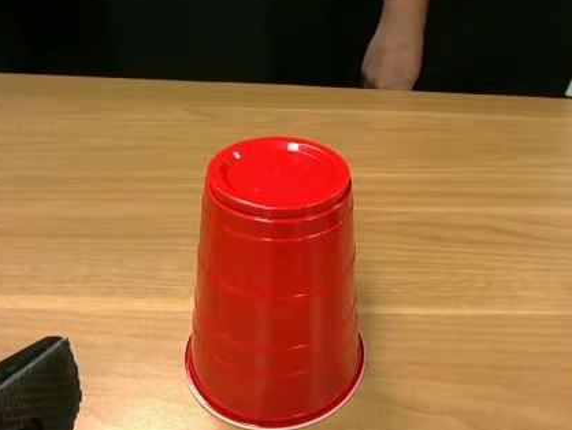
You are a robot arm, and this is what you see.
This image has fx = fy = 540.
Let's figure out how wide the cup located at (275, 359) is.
~7.0 cm
